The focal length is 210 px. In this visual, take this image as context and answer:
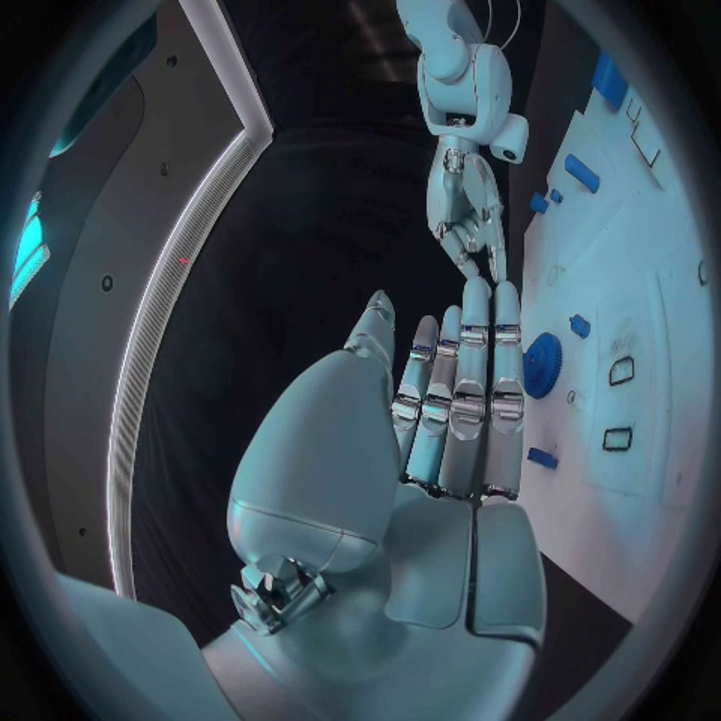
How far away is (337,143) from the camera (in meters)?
0.88

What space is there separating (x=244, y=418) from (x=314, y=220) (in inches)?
27.47

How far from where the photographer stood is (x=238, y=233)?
861mm

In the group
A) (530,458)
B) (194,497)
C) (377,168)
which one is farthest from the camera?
(377,168)

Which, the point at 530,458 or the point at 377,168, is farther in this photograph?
the point at 377,168

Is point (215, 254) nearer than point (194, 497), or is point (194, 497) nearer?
point (194, 497)

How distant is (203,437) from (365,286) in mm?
811

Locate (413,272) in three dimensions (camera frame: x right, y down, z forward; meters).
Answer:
(0.168, -0.244, 0.660)

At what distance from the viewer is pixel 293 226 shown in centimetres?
79.2

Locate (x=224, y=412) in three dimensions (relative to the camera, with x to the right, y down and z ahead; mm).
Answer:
(-543, 157, 674)

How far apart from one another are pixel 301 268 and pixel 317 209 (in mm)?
253

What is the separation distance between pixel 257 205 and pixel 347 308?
769 millimetres

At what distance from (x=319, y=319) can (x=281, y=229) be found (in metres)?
0.44

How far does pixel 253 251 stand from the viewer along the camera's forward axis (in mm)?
808

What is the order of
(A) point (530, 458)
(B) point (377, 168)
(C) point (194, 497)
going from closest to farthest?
(A) point (530, 458), (C) point (194, 497), (B) point (377, 168)

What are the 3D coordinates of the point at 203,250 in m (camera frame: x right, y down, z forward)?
(-0.940, -0.524, 0.904)

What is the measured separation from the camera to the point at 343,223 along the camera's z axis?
747 mm

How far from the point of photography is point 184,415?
0.70 meters

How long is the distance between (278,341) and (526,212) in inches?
30.18

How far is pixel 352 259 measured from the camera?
707 millimetres

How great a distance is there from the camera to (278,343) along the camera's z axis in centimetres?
69.1

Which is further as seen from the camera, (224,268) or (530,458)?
(224,268)

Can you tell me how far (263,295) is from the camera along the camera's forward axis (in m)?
0.74
